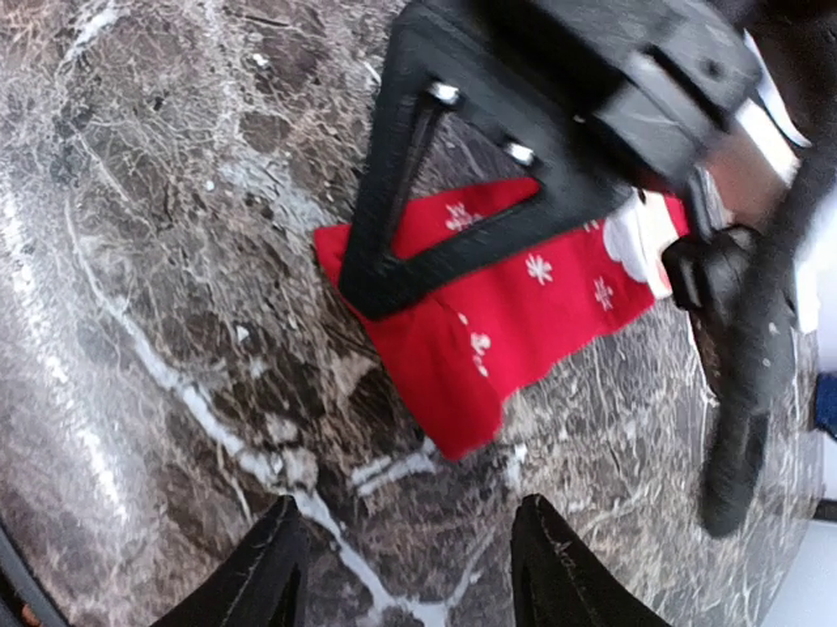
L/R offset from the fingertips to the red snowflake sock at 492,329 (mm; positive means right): 30
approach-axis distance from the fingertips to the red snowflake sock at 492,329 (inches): 3
